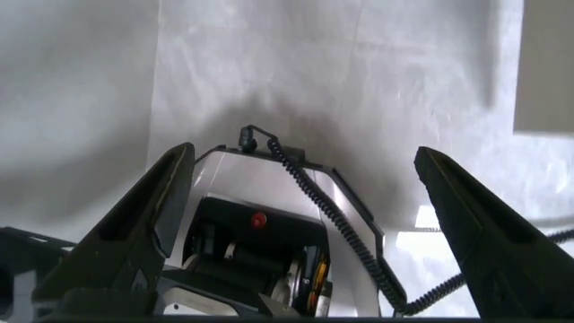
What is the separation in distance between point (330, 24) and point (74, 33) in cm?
56.5

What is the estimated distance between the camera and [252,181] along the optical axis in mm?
626

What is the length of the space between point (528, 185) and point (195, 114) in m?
0.845

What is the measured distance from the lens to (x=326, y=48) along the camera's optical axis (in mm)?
709

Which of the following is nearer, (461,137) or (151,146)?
(461,137)

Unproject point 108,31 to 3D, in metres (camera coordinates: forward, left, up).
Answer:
(0.693, 0.424, 0.308)

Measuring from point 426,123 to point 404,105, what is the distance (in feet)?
0.215

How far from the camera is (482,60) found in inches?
24.53

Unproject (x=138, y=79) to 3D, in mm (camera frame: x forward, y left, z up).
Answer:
(813, 411, 228)

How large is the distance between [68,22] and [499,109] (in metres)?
0.930

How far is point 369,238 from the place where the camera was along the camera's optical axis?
0.597m

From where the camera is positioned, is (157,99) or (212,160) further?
(157,99)

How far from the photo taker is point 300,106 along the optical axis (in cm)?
75.8

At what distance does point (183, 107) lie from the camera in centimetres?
86.4

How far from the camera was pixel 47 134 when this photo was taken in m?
0.626

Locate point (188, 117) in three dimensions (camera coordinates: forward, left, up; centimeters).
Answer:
(86.7, 28.8, 12.8)

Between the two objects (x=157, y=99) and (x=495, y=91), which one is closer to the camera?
(x=495, y=91)

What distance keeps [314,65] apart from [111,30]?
49.7 cm

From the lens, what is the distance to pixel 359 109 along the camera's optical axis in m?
0.717

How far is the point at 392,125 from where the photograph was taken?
70.2 centimetres

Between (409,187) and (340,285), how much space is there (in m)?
0.293
